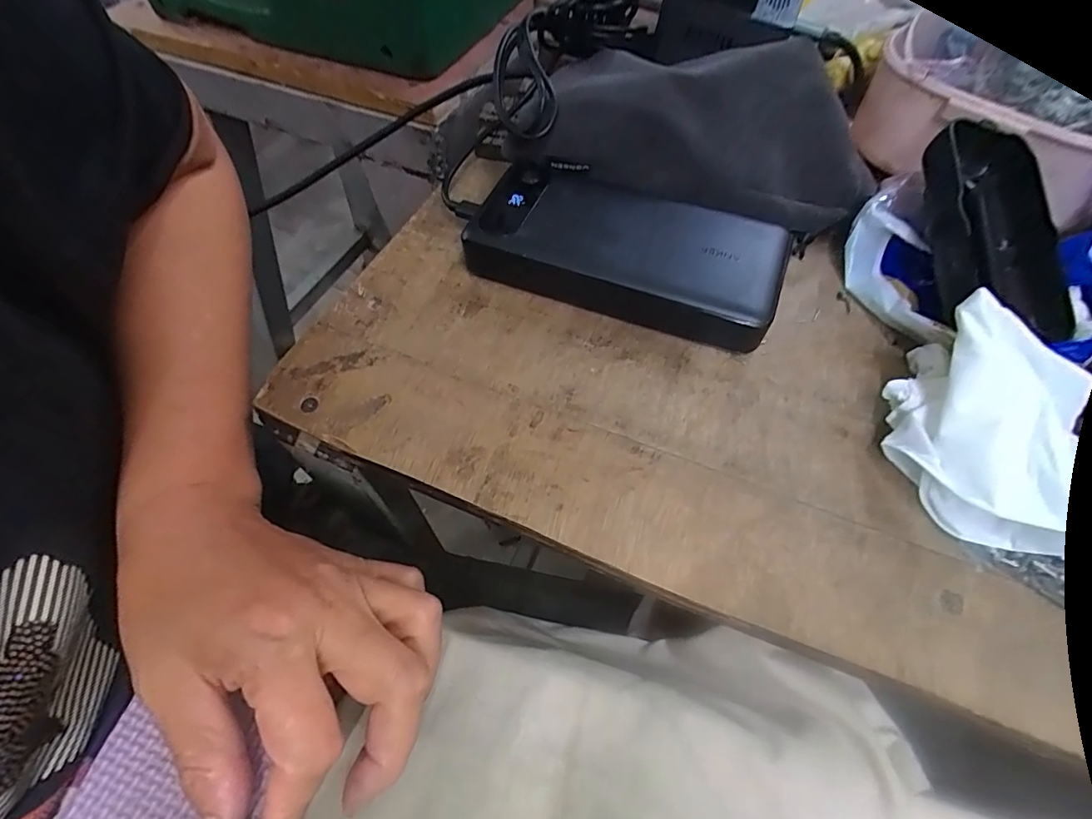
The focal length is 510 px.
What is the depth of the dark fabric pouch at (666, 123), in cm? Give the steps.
Endpoints: (555, 94), (874, 177)
True span ~ 17.5 cm
Span in the image = sqrt((874 - 555)**2 + (177 - 94)**2) = 330 px
Distance from the camera = focal length * true span / span in the image = 510 * 17.5 / 330 = 27.0 cm
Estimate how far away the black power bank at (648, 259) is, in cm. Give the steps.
Endpoints: (472, 219), (778, 301)
True span ~ 16.4 cm
Span in the image = sqrt((778 - 472)**2 + (301 - 219)**2) = 317 px
Distance from the camera = focal length * true span / span in the image = 510 * 16.4 / 317 = 26.4 cm
